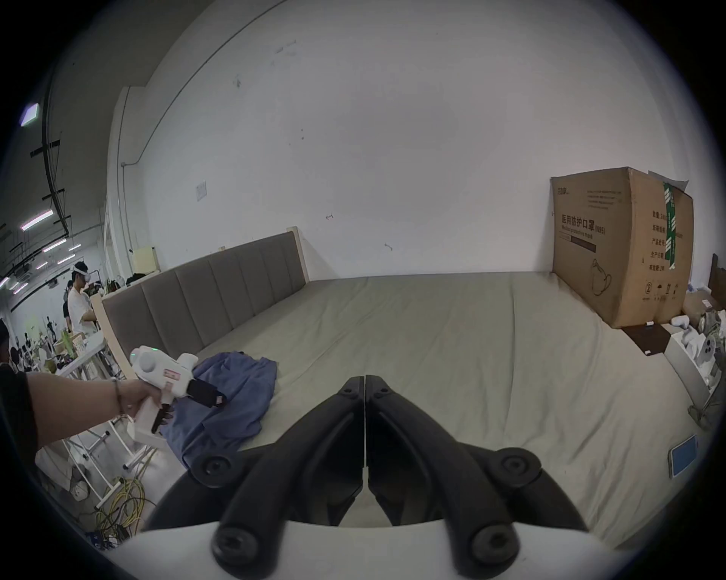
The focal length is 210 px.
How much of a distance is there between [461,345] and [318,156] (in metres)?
1.236

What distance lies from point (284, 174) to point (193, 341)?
3.705ft

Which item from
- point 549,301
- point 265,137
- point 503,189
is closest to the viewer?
point 549,301

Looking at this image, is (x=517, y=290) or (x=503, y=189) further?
(x=503, y=189)

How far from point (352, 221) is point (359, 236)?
98mm

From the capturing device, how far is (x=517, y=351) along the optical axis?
1.426 feet

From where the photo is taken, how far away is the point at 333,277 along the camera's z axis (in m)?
1.387

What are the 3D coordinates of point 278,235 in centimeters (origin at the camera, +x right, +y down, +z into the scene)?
(-49.9, -32.6, 118.8)

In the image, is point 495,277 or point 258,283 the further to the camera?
point 258,283

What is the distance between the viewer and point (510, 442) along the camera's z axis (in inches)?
9.43

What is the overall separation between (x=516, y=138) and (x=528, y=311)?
86.1 cm

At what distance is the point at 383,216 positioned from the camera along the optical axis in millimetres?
1125

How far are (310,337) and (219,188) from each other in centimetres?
168.3

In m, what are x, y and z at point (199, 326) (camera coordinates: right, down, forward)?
(-0.672, 0.150, 0.707)

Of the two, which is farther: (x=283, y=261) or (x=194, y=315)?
(x=283, y=261)

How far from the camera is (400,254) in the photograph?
1172 millimetres

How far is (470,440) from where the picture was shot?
272 millimetres

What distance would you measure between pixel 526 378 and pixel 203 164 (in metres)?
2.583

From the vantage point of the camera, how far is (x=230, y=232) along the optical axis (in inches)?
62.81

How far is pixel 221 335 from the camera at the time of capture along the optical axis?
2.652ft

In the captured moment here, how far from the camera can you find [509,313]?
60.2 cm

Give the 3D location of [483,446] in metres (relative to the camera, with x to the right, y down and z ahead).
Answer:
(0.198, 0.255, 0.253)

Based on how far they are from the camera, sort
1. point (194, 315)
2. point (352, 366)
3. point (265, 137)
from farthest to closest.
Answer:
point (265, 137), point (194, 315), point (352, 366)
